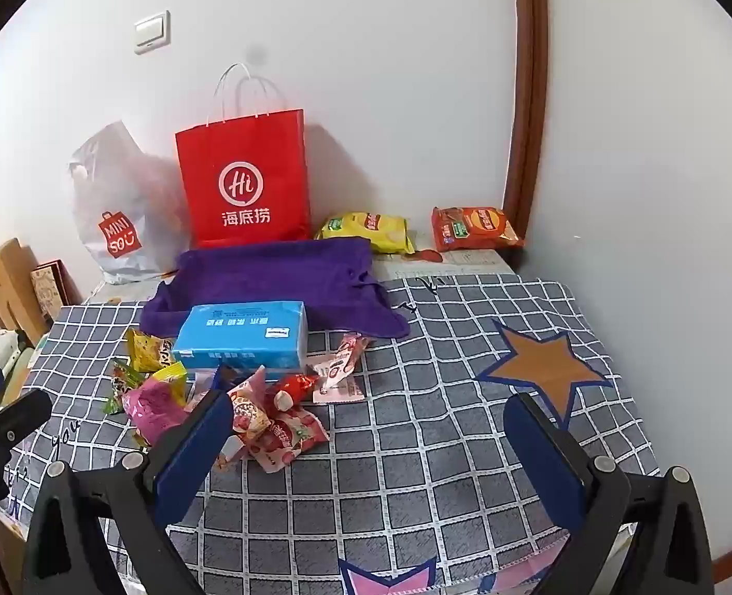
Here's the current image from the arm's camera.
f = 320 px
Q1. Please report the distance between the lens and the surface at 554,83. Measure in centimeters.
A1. 46.8 cm.

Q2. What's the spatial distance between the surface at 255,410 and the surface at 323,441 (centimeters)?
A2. It comes to 7.5 cm.

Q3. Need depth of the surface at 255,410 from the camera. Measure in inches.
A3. Estimated at 9.3 in.

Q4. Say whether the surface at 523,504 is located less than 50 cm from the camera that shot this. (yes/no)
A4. Yes.

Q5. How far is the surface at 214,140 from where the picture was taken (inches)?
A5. Maybe 18.1 in.

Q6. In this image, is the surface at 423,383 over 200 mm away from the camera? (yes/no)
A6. Yes.

